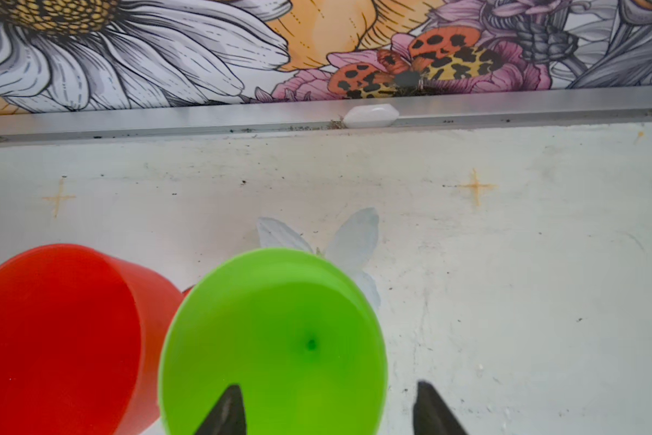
L/R of the white butterfly near (351, 249) w.r.t. gripper: right
forward reach from the fingertips to the white butterfly near (351, 249): 19.4cm
